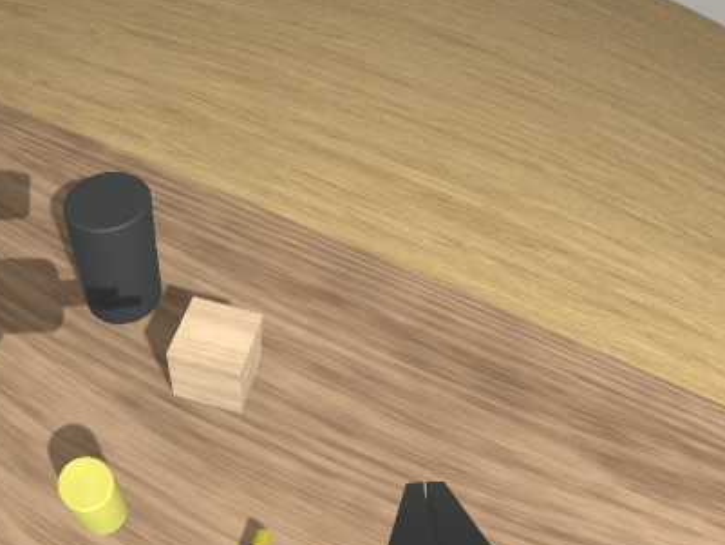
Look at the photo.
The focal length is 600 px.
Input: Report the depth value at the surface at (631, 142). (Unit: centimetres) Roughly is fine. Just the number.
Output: 194
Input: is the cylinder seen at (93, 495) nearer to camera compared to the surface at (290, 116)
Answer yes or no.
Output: Yes.
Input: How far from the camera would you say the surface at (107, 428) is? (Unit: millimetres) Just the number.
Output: 328
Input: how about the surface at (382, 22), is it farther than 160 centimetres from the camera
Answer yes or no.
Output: Yes.
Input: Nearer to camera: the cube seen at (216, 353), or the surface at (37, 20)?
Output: cube seen at (216, 353)
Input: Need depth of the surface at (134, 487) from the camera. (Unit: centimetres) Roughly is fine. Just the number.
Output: 31
